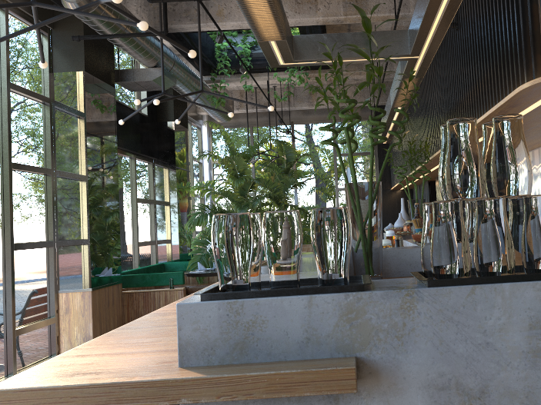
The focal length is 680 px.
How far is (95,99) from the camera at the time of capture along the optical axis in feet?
27.8

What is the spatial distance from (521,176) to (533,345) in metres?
0.41

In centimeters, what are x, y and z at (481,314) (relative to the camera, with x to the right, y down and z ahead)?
(50, 27, 160)

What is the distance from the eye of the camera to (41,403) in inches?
62.8

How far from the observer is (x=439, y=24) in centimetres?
324

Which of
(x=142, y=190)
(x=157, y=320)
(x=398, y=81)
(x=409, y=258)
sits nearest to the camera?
(x=157, y=320)

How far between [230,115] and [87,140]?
5.60ft

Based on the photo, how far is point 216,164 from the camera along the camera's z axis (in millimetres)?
16397

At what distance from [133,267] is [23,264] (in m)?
3.57

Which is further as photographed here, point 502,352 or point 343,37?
point 343,37

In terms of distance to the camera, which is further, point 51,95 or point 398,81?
point 51,95

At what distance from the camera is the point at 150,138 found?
38.5ft

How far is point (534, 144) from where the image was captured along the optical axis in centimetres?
648

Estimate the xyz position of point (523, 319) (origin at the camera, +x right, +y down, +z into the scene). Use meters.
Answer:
(0.61, 0.28, 1.59)

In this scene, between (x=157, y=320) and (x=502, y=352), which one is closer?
(x=502, y=352)

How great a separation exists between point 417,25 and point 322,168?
12.7m

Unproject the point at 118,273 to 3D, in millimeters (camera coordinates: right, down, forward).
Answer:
(-1894, 885, 9019)

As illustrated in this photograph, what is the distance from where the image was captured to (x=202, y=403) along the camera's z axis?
65.9 inches

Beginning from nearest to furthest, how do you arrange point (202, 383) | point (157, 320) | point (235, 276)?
point (202, 383), point (235, 276), point (157, 320)

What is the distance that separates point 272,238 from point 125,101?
9446 millimetres

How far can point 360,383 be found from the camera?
1.63 m

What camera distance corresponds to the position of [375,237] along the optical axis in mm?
3499

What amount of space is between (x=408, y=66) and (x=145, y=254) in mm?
8229
